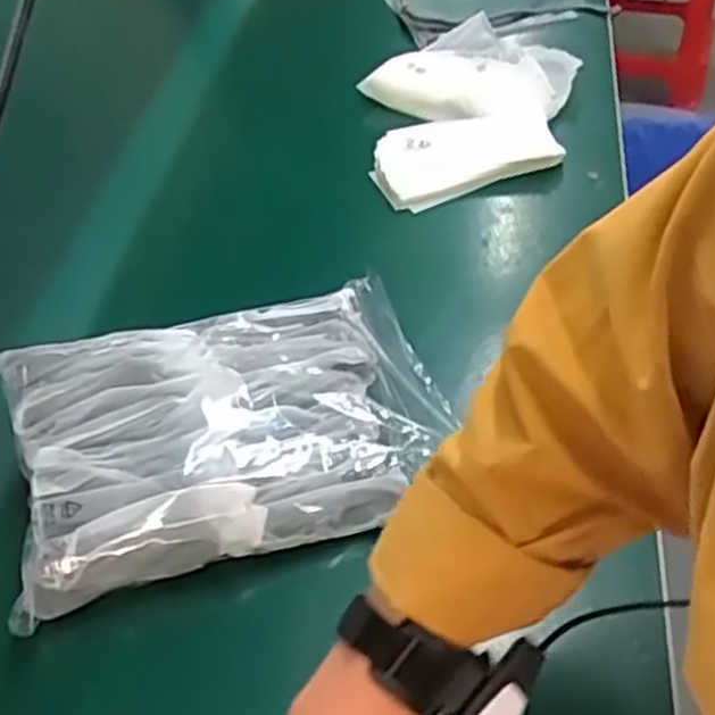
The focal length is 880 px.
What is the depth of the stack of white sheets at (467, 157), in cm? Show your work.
Endpoints: (373, 181), (547, 121)
Real size ≈ 18.3 cm
Size in the image = √((547 − 373)² + (181 − 121)²) = 184 px
Depth = focal length × real size / size in the image = 880 × 18.3 / 184 = 87.5 cm
